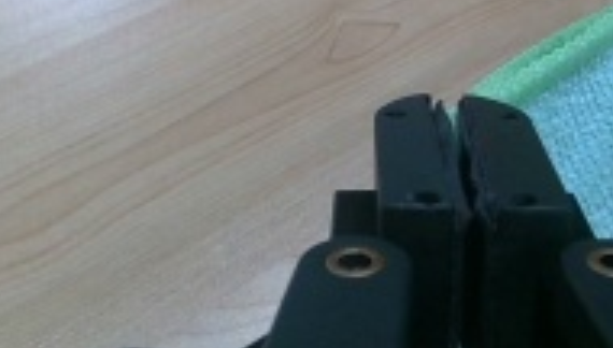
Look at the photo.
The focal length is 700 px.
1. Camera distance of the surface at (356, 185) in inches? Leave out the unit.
8.3
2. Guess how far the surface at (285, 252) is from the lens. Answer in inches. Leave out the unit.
7.8
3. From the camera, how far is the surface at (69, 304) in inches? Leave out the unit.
7.4
